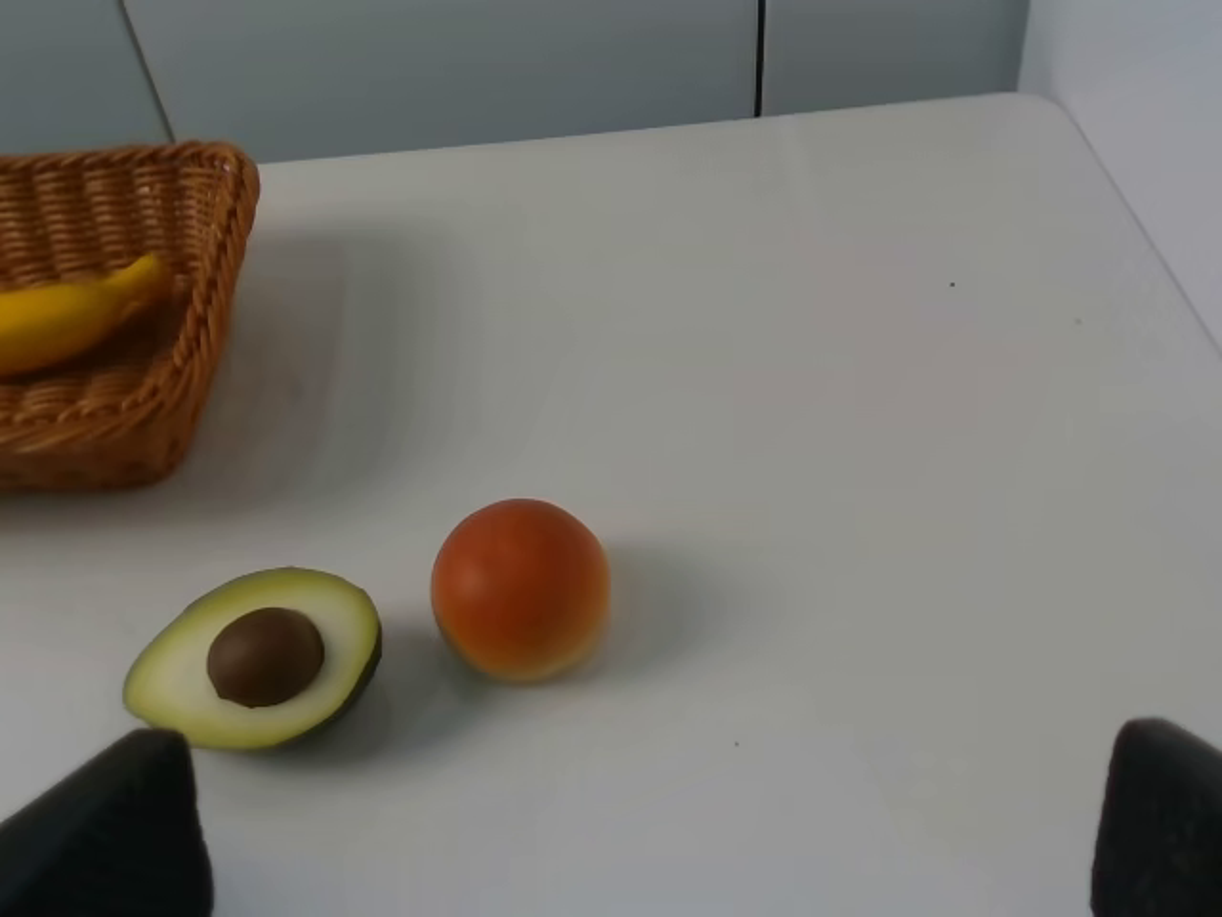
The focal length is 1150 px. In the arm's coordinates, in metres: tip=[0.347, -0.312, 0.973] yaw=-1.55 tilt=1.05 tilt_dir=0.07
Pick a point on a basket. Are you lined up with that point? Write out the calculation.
Basket: pixel (115, 423)
Spot straight below the gripper: below the image
Offset right in the image ≈ -0.207 m
Offset up in the image ≈ 0.232 m
Image right, in the arm's axes = (cos(yaw), sin(yaw)) = (cos(-1.55), sin(-1.55)) = (0.021, -1.000)
Image up, in the arm's axes = (-sin(yaw), cos(yaw)) = (1.000, 0.021)
Move = offset right · image right + offset up · image up = -0.207 · (0.021, -1.000) + 0.232 · (1.000, 0.021) = (0.228, 0.212) m
Goal = tip + move = (0.347, -0.312) + (0.228, 0.212) = (0.575, -0.100) m
Distance to move = √(0.228² + 0.212²) = 0.311 m
Lined up (within 0.02 m)? 0.311 ≥ 0.02, so no
